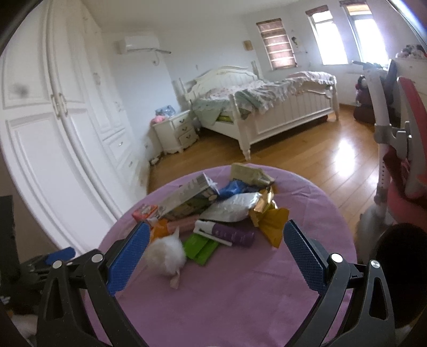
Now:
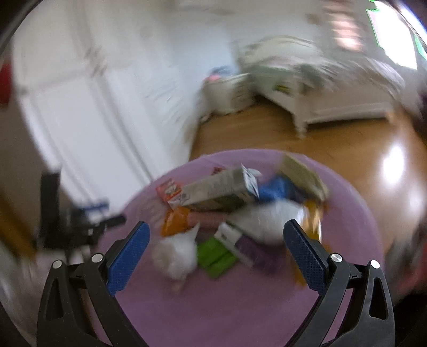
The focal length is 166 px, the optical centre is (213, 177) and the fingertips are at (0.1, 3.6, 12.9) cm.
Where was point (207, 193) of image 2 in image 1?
[180, 199]
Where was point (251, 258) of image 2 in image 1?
[228, 238]
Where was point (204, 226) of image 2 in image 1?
[182, 230]
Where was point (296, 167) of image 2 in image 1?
[244, 170]
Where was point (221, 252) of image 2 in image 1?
[202, 244]
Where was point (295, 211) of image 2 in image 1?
[252, 196]
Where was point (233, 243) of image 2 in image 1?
[210, 232]
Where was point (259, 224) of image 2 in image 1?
[226, 210]
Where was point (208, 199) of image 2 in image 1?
[182, 204]
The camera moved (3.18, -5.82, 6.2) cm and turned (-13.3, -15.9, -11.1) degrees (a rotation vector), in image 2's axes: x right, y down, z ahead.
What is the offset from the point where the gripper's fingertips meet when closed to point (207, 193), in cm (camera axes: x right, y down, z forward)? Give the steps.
In image 1: (180, 199)
Lens distortion: small
Without the rotation = (180, 199) rotated by (13.3, 15.9, 11.1) degrees = (227, 158)
Disparity in y = 158 − 193 = -35 px
Pixels from centre = 158 − 177 = -19 px
Depth = (focal length × move down − pixels from centre × move ahead) / disparity = (166 × (-5.82) − (-19) × 6.2) / (-35) = (-966.12 − (-117.8)) / (-35) = -848.32 / (-35) = 24.2 cm
Right of the camera = (x − centre x) × depth / focal length = (207 − 213) × 24.2 / 166 = -0.9 cm
Down from the camera = (y − centre y) × depth / focal length = (193 − 177) × 24.2 / 166 = 2.3 cm
Offset = (right, down, depth) − fingertips = (-0.9, 2.3, 24.2) − (0.1, 3.6, 12.9) = (-1.0, -1.3, 11.3) cm
Between the fingers? no
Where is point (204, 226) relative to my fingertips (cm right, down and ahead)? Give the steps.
In image 1: (182, 230)
Lens distortion: small
Without the rotation = (182, 230) rotated by (13.3, 15.9, 11.1) degrees = (223, 187)
Disparity in y = 187 − 226 = -39 px
Pixels from centre = 187 − 177 = 10 px
Depth = (focal length × move down − pixels from centre × move ahead) / disparity = (166 × (-5.82) − 10 × 6.2) / (-39) = (-966.12 − 62) / (-39) = -1028.12 / (-39) = 26.4 cm
Right of the camera = (x − centre x) × depth / focal length = (204 − 213) × 26.4 / 166 = -1.4 cm
Down from the camera = (y − centre y) × depth / focal length = (226 − 177) × 26.4 / 166 = 7.8 cm
Offset = (right, down, depth) − fingertips = (-1.4, 7.8, 26.4) − (0.1, 3.6, 12.9) = (-1.5, 4.2, 13.5) cm
Between the fingers? no
